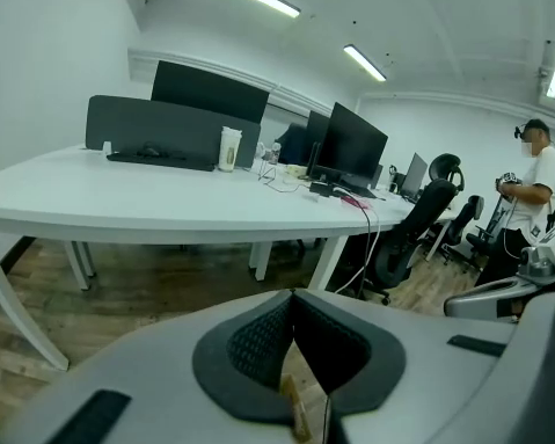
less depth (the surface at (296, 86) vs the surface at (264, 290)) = surface at (264, 290)
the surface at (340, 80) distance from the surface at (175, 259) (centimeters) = 484.7
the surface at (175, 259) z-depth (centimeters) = 120.9
